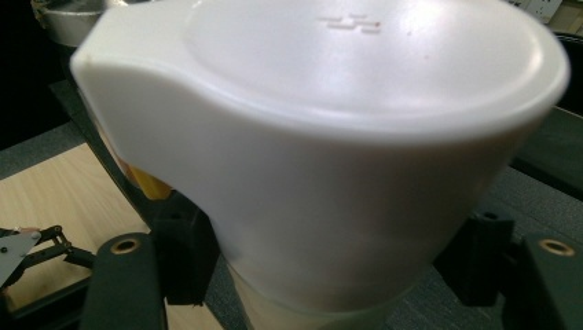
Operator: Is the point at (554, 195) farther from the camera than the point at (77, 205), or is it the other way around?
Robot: The point at (77, 205)
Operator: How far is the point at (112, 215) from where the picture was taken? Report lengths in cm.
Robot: 43.0 centimeters
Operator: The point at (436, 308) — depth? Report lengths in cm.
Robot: 14.9 centimeters
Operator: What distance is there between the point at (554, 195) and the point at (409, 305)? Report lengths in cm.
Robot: 14.3 centimeters
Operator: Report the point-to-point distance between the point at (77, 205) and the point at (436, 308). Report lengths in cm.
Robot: 48.6 centimeters
